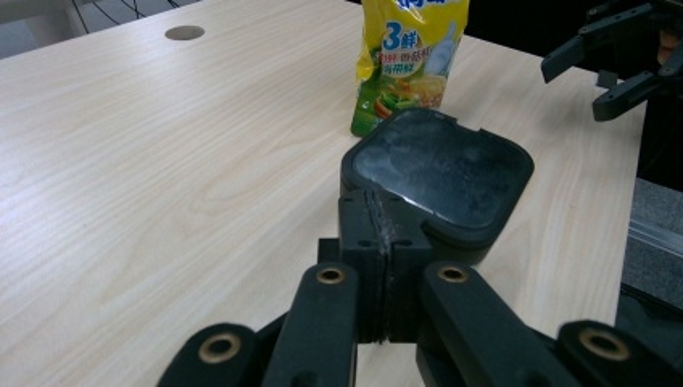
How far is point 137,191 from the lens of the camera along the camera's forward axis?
0.828 feet

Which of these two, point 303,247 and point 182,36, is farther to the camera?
point 182,36

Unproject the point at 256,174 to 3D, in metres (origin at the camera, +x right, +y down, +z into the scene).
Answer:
(-0.066, -0.015, 0.271)

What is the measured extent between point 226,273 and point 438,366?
0.548 feet

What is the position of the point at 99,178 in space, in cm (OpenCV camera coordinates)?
(-18.1, -1.2, 25.8)

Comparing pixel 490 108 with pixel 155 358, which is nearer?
pixel 155 358

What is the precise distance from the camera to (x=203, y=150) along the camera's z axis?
288 mm

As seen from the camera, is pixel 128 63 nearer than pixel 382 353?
No

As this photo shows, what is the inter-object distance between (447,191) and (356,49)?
1.165 ft

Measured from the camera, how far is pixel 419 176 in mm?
149

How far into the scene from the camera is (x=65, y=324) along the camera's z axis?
0.18 metres

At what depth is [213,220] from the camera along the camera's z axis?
0.24 m

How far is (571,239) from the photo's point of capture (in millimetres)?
245

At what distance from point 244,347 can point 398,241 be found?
40mm

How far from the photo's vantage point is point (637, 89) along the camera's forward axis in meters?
0.28

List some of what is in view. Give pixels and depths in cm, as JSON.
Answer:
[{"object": "lid", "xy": [438, 173], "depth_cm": 14.9}, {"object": "pouch", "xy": [411, 55], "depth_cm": 26.2}]

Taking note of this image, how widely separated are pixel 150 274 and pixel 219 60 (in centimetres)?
28.2

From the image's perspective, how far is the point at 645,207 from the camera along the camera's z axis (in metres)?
1.18
